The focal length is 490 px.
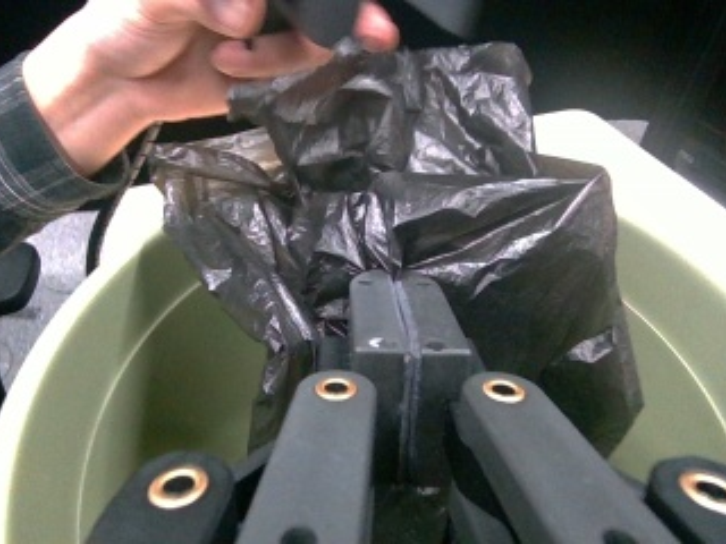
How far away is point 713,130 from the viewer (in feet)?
4.526

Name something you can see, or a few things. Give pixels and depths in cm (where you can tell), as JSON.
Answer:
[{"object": "bin", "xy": [144, 375]}, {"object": "bag", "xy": [479, 214], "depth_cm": 12.8}]

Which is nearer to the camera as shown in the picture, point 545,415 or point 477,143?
point 545,415

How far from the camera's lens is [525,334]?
0.135 metres

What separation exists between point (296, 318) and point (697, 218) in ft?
1.631

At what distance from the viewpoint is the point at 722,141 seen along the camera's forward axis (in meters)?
1.376

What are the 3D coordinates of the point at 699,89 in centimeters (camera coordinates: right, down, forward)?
(87.6, -47.7, 131.9)

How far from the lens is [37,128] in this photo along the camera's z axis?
23.6 centimetres

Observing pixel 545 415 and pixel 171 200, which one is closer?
pixel 545 415

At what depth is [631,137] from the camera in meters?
1.479

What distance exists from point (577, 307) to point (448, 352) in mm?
68

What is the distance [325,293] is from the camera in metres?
0.138

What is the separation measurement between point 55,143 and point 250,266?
172 mm

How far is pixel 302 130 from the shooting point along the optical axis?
0.153 m

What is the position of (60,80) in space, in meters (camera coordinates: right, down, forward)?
(-0.145, -0.092, 0.228)

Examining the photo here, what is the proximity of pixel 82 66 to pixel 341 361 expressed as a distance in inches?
8.36

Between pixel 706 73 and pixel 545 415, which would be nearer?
pixel 545 415

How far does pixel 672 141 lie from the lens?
141.8 centimetres
